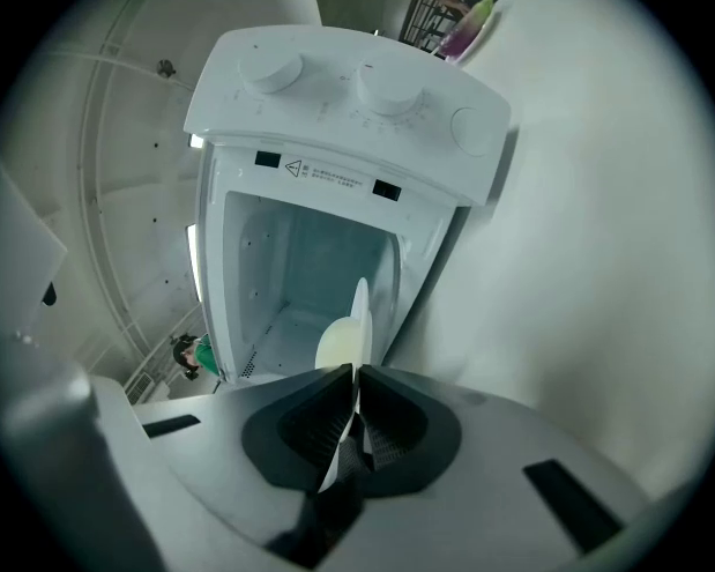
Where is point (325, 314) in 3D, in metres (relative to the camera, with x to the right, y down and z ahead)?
(-0.088, 0.079, 0.466)

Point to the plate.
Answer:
[344, 334]

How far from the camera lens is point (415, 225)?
14.3 centimetres

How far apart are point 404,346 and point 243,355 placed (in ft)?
0.82

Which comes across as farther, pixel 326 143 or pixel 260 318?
pixel 260 318

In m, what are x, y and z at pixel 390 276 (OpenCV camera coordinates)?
(0.033, -0.009, 0.171)

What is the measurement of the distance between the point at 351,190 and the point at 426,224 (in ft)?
0.23

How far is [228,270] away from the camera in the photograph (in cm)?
16.3

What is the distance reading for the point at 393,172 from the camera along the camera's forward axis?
0.11 m

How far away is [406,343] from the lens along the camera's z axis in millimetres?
210

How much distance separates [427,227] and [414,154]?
6.7 centimetres

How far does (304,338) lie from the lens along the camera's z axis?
396 millimetres

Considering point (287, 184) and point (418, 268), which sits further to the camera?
point (418, 268)

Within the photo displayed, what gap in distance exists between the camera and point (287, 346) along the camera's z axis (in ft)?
1.16

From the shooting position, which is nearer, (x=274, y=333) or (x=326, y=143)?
(x=326, y=143)

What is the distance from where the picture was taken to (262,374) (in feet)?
0.85

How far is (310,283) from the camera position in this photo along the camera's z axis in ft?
1.43

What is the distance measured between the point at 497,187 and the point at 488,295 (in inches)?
3.60
